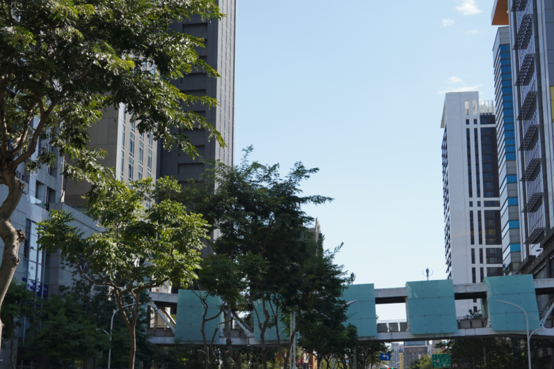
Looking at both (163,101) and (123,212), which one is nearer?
(163,101)

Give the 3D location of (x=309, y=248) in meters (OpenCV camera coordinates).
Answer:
(1.86, 3.72, 38.69)

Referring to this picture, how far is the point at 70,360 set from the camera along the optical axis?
153 feet

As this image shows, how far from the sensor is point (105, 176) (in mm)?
18551

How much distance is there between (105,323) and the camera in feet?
184

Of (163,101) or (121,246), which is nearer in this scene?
(163,101)

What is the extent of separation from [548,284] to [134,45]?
67.3 m

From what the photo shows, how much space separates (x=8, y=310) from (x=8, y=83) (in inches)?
1148

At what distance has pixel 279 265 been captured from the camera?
1472 inches

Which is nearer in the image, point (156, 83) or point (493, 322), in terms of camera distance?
point (156, 83)

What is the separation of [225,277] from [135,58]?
15.6 m

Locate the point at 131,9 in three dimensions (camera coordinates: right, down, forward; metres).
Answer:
(-3.23, -3.88, 14.80)

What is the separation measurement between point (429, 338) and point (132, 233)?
56187 mm

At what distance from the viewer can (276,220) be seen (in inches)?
1373

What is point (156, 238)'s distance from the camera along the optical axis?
21427 millimetres

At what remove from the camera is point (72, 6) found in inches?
505

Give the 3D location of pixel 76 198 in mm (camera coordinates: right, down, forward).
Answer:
(-23909, 1615, 78872)

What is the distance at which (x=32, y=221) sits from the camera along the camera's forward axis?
54337 mm

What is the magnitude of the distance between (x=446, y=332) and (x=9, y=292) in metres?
45.9

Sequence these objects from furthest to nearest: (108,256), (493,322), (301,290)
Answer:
(493,322), (301,290), (108,256)

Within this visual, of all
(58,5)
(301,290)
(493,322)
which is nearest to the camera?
(58,5)

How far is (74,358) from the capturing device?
152ft

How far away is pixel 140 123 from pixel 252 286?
914 inches
